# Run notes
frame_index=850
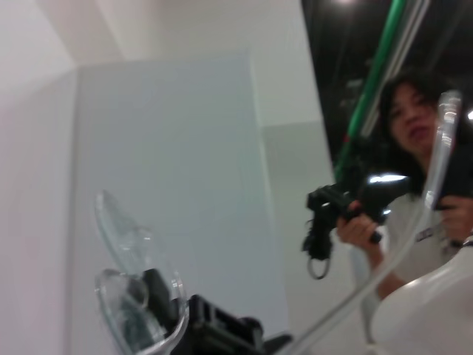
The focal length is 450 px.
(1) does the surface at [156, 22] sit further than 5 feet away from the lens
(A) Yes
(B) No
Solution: A
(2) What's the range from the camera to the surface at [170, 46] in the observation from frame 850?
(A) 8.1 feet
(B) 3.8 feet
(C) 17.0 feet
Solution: A
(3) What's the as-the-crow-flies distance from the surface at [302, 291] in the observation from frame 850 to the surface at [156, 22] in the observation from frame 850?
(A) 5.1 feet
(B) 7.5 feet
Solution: A
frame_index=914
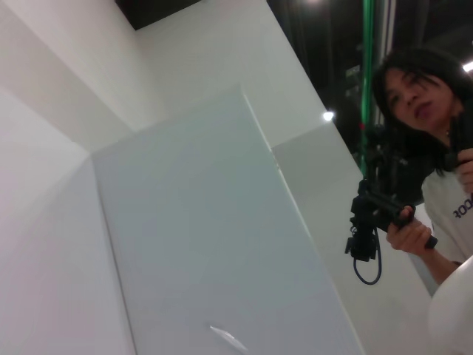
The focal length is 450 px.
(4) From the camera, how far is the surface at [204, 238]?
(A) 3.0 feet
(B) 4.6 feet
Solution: A
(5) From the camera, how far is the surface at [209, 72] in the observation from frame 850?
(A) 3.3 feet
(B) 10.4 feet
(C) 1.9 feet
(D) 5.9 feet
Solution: A
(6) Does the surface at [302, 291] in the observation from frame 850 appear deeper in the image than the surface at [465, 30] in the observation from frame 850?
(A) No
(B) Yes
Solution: A
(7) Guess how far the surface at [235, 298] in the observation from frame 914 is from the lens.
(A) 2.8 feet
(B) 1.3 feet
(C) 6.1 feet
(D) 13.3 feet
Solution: A
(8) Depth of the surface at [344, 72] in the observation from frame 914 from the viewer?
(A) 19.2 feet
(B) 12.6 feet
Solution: A
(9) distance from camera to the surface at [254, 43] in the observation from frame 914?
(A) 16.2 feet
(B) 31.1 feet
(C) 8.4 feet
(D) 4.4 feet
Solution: C
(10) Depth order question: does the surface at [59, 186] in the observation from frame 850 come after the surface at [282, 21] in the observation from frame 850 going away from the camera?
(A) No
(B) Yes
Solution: A
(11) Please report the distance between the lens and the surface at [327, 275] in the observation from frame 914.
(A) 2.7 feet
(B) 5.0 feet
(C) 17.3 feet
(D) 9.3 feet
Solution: A
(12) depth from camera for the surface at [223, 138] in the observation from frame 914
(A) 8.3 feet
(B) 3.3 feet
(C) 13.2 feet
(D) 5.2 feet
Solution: B
